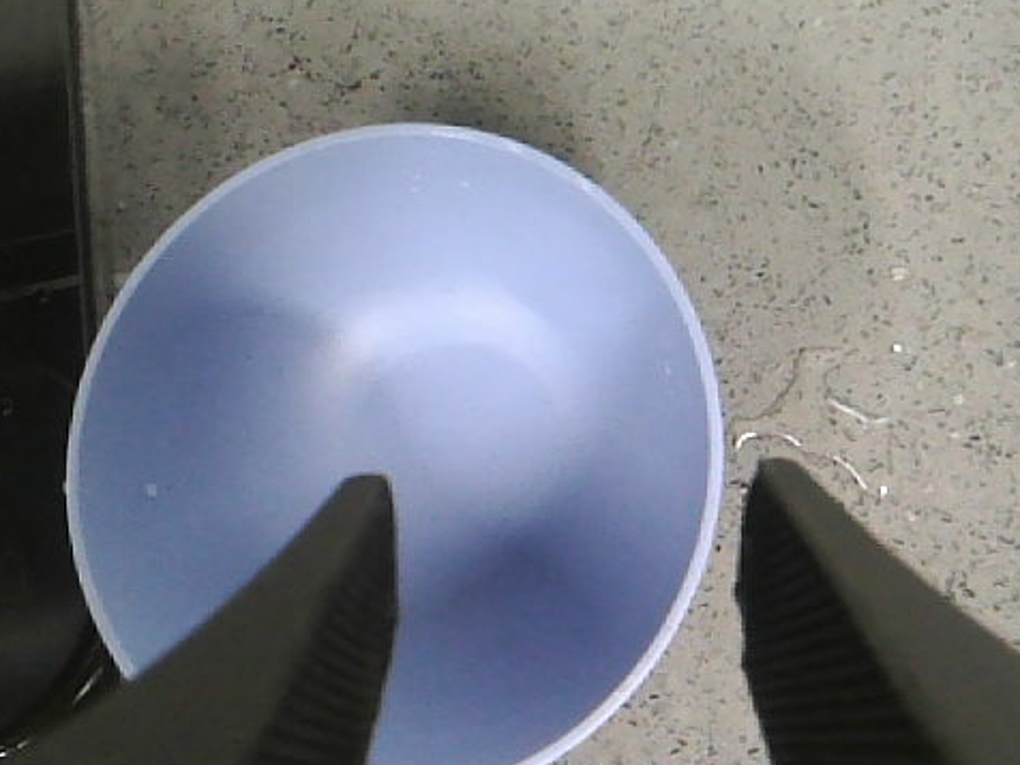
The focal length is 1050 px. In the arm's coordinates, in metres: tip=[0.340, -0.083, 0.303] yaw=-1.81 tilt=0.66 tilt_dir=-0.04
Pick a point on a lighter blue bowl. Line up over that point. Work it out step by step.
Lighter blue bowl: at (418, 303)
Going straight down, the gripper lands at: (664, 554)
Error right in the image ≈ -0.070 m
Error up in the image ≈ 0.073 m
Image right, in the arm's axes = (cos(yaw), sin(yaw)) = (cos(-1.81), sin(-1.81)) = (-0.237, -0.972)
Image up, in the arm's axes = (-sin(yaw), cos(yaw)) = (0.972, -0.237)
Move = error right × image right + error up × image up = -0.070 × (-0.237, -0.972) + 0.073 × (0.972, -0.237) = (0.088, 0.051) m
Target = tip + move = (0.340, -0.083) + (0.088, 0.051) = (0.428, -0.032) m
Distance to move = √(0.088² + 0.051²) = 0.102 m
Lined up before moving (within 0.02 m)? 0.102 ≥ 0.02, so no
